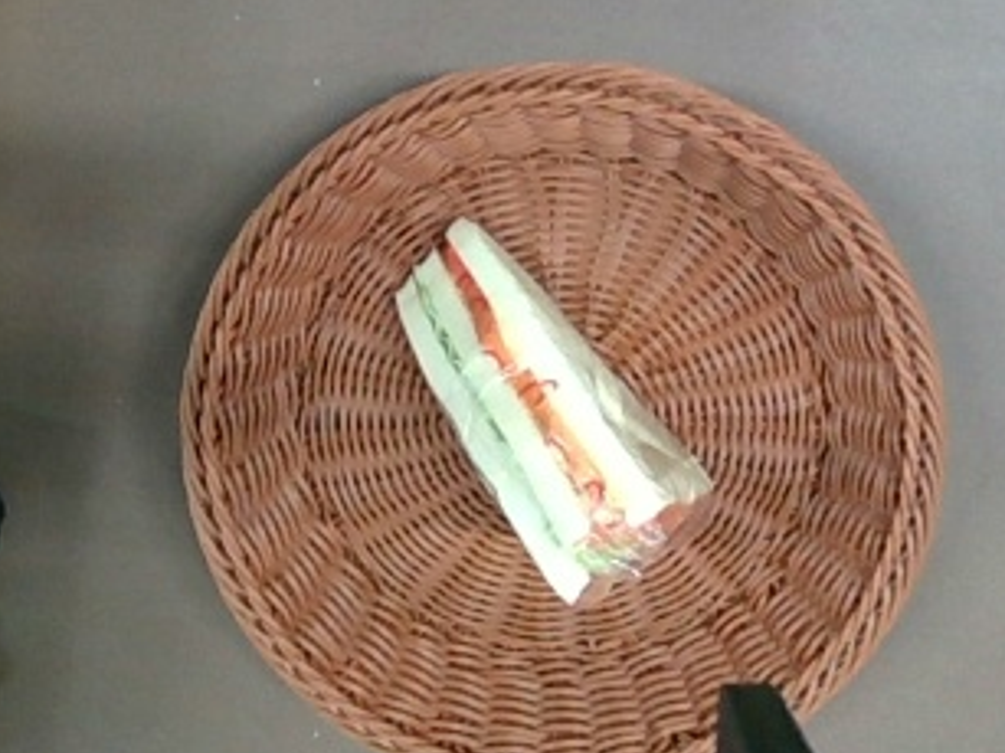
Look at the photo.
Judged by actual dimensions rather than image size, the smaller of the basket @ column 328, row 374 and the sandwich is the sandwich.
Horizontal centring requires the basket @ column 328, row 374 to move toward the right.
direction to move the sandwich to reach the basket @ column 328, row 374, left or right: left
